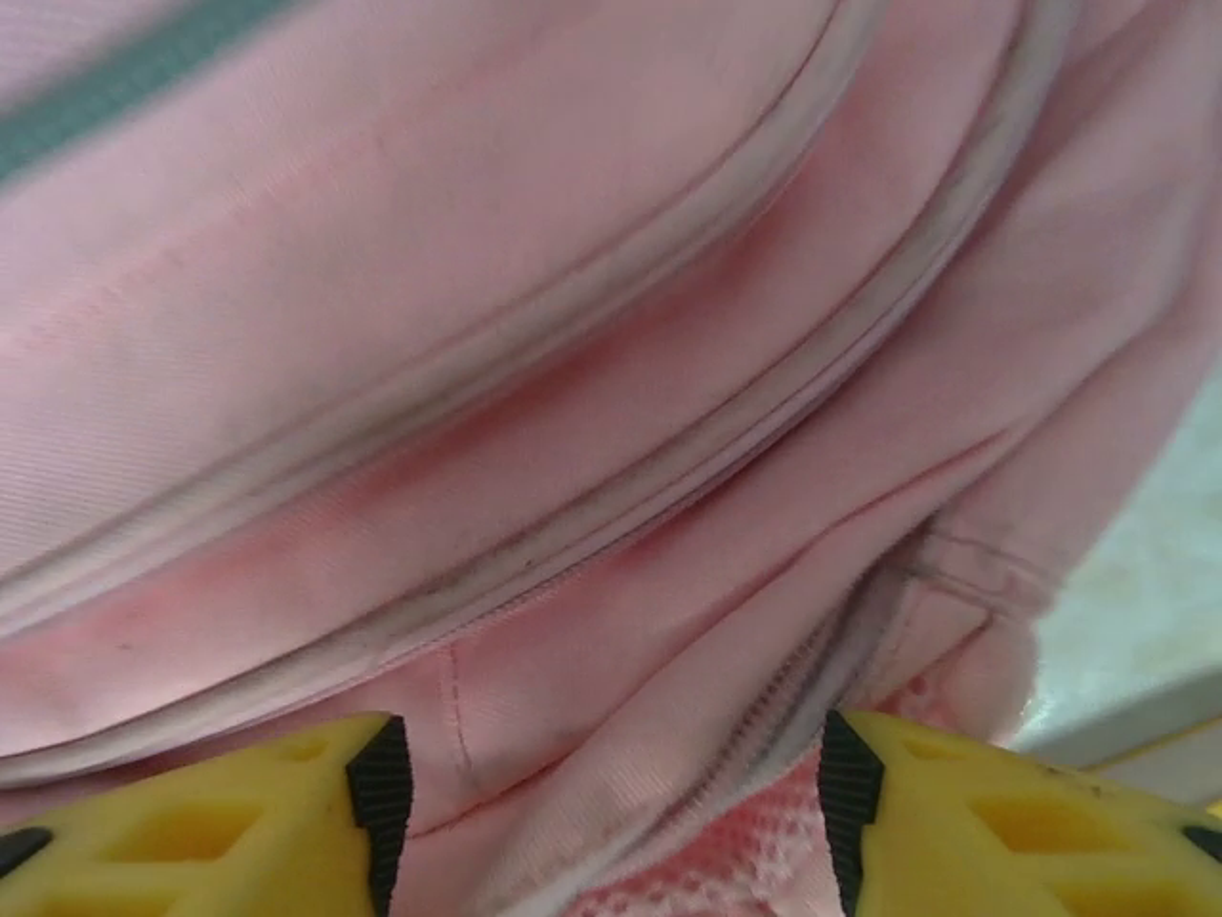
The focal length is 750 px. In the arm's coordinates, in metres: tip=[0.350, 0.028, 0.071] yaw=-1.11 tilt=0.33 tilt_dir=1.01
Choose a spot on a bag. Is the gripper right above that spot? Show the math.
Bag: at (600, 390)
Going straight down, the gripper lands at: (629, 708)
Error right in the image ≈ -0.004 m
Error up in the image ≈ 0.043 m
Image right, in the arm's axes = (cos(yaw), sin(yaw)) = (cos(-1.11), sin(-1.11)) = (0.445, -0.896)
Image up, in the arm's axes = (-sin(yaw), cos(yaw)) = (0.896, 0.445)
Move = error right * image right + error up * image up = -0.004 * (0.445, -0.896) + 0.043 * (0.896, 0.445) = (0.037, 0.023) m
New position = tip + move = (0.350, 0.028) + (0.037, 0.023) = (0.387, 0.051) m
Length of the move = sqrt(0.037^2 + 0.023^2) = 0.044 m
Lined up (within 0.02 m)? 0.044 >= 0.02, so no
